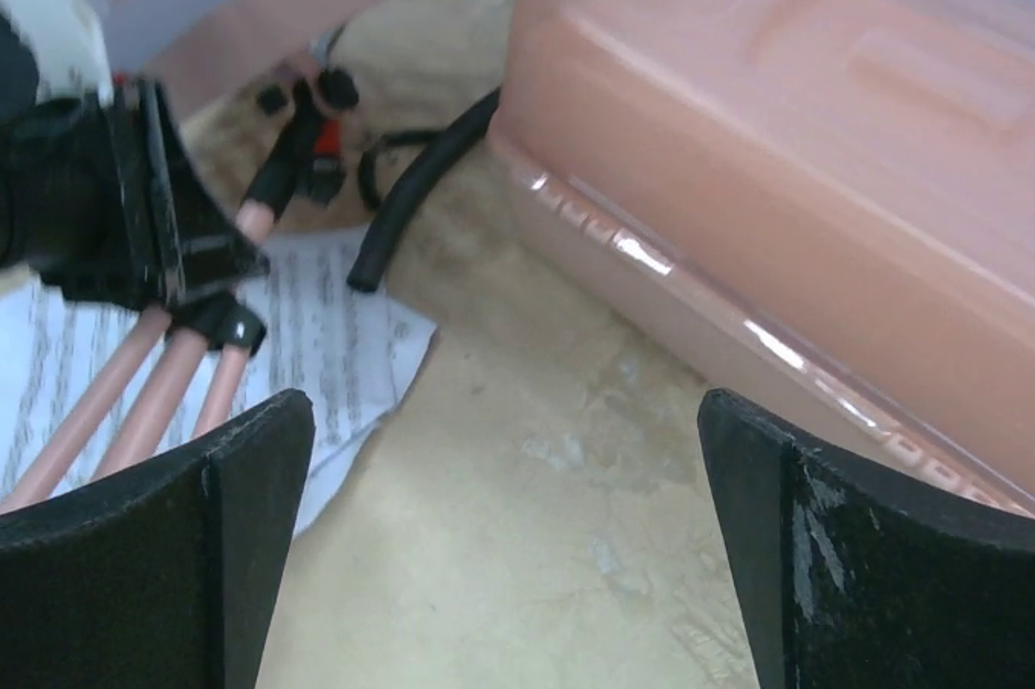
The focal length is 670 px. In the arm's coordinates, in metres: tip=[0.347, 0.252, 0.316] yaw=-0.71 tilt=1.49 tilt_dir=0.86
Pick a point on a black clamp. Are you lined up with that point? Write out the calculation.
Black clamp: at (219, 318)
Going straight down, the gripper lands at: (521, 637)
Offset right in the picture ≈ -0.152 m
Offset up in the picture ≈ 0.125 m
Picture right, in the arm's axes = (cos(yaw), sin(yaw)) = (cos(-0.71), sin(-0.71)) = (0.758, -0.652)
Picture up, in the arm's axes = (-sin(yaw), cos(yaw)) = (0.652, 0.758)
Move = offset right · picture right + offset up · picture up = -0.152 · (0.758, -0.652) + 0.125 · (0.652, 0.758) = (-0.034, 0.194) m
Target = tip + move = (0.347, 0.252) + (-0.034, 0.194) = (0.313, 0.446) m
Distance to move = √((-0.034)² + 0.194²) = 0.197 m
Lined up (within 0.02 m)? 0.197 ≥ 0.02, so no
